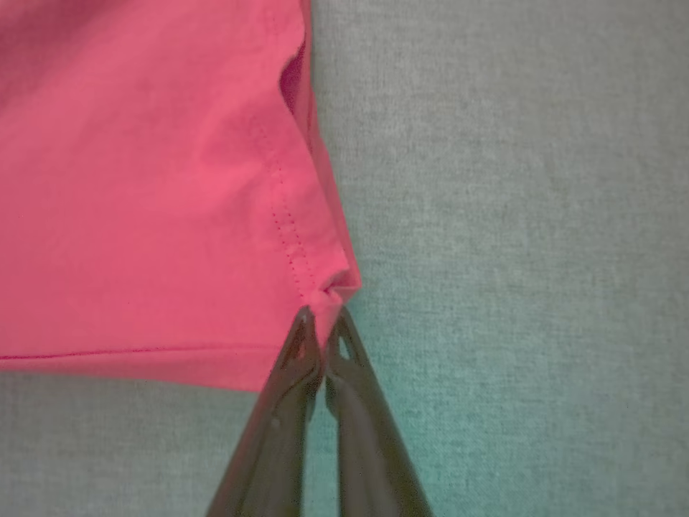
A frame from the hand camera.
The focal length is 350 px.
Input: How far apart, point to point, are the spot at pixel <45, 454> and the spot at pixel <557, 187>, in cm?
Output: 22.0 cm
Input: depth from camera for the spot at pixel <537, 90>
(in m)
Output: 0.163 m
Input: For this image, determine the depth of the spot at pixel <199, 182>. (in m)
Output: 0.129 m
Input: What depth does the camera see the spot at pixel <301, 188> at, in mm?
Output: 127 mm
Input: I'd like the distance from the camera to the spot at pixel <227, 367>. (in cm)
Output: 11.5 cm
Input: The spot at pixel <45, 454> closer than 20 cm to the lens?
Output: Yes
